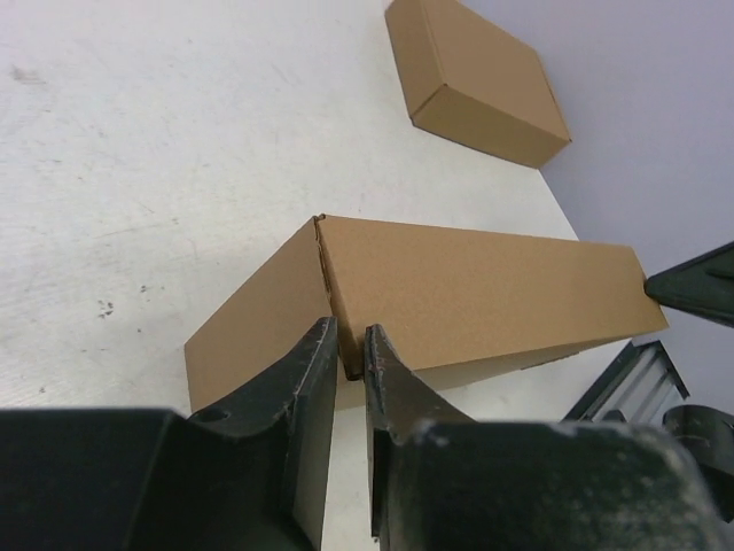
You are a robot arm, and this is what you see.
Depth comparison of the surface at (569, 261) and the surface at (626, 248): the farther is the surface at (626, 248).
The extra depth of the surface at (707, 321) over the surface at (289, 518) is 57.8 cm.
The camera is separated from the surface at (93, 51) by 33.1 cm.
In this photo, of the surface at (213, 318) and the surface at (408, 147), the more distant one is the surface at (408, 147).
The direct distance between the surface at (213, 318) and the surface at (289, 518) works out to 18.5 cm.
